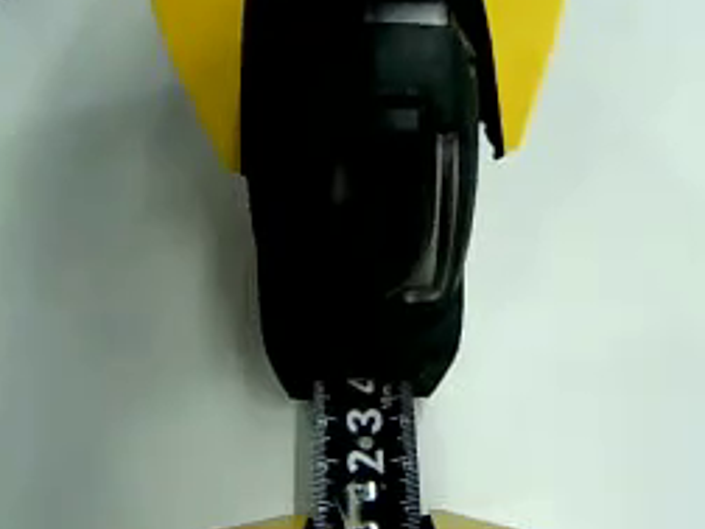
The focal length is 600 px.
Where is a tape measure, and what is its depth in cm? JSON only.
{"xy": [365, 421], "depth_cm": 12.8}
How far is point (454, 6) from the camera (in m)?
0.119
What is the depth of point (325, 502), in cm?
11.8
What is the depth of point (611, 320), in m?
0.158
